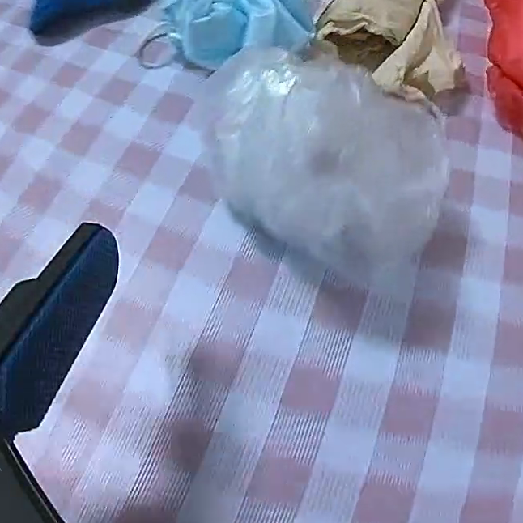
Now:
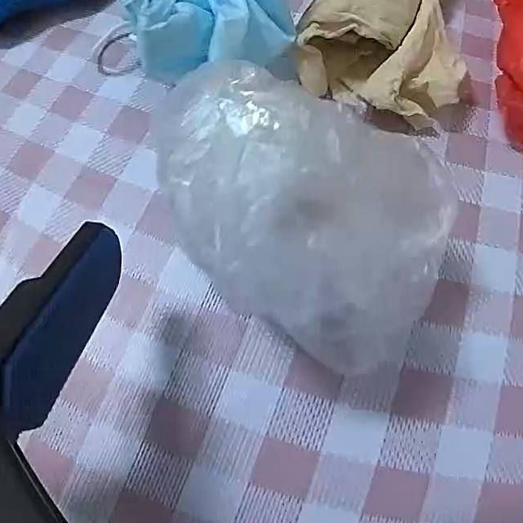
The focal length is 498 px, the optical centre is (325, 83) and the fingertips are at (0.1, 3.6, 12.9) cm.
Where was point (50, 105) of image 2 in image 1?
[97, 93]
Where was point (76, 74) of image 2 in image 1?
[119, 67]
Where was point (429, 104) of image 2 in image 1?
[429, 89]
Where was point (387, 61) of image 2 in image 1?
[393, 54]
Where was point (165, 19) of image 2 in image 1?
[207, 14]
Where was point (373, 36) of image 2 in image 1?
[381, 32]
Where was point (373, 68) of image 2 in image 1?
[381, 60]
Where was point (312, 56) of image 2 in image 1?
[329, 50]
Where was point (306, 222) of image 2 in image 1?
[331, 168]
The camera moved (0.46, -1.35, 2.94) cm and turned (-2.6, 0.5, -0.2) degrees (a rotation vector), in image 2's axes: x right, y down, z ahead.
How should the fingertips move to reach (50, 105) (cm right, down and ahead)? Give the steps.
In image 1: (97, 93)
Lens distortion: too large to triangulate
Depth by eye: about 17.1 cm
Right of the camera: about -10.6 cm
Down from the camera: about 0.9 cm
From the fingertips = (right, down, depth) - fingertips = (-10.6, 0.9, 17.1) - (0.1, 3.6, 12.9) = (-10.7, -2.7, 4.2) cm
Is that point where the fingertips would close? no
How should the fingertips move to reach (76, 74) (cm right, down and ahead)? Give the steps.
In image 1: (119, 67)
Lens distortion: too large to triangulate
Depth by eye: about 18.2 cm
Right of the camera: about -10.0 cm
Down from the camera: about -0.4 cm
From the fingertips = (right, down, depth) - fingertips = (-10.0, -0.4, 18.2) - (0.1, 3.6, 12.9) = (-10.1, -4.0, 5.3) cm
Is that point where the fingertips would close? no
